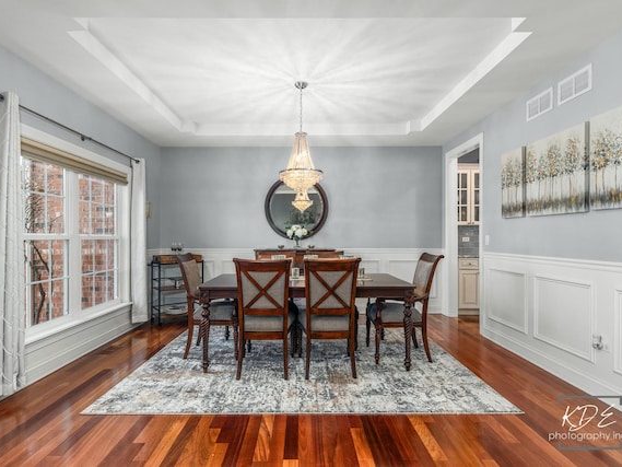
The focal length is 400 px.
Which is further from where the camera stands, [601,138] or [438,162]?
[438,162]

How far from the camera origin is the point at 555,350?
3.31 meters

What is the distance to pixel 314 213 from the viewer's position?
5.88 metres

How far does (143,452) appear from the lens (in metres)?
2.07

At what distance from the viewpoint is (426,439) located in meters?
2.23

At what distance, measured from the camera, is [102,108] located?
4074mm

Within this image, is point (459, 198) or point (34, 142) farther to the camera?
point (459, 198)

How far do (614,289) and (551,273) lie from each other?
0.68m

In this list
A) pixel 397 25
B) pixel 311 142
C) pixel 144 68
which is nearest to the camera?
pixel 397 25

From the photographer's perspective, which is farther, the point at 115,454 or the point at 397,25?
the point at 397,25

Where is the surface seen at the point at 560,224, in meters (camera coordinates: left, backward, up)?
(-2.02, -3.27, 0.07)

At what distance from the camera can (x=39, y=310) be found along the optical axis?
132 inches

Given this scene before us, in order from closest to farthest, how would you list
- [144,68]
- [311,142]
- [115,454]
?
[115,454] → [144,68] → [311,142]

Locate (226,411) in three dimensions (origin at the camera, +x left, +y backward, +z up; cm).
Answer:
(54, -253, -114)

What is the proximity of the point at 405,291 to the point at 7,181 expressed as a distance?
3051 millimetres

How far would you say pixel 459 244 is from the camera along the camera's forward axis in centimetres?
605

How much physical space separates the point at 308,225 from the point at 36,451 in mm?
4256

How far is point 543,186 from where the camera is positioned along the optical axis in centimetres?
346

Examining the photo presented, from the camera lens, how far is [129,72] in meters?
3.51

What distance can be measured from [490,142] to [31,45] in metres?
4.34

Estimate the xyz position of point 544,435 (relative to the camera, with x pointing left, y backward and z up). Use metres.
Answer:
(-1.32, -2.27, -1.14)

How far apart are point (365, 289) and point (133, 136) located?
3.54 meters

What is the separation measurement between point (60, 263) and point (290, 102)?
2810 mm
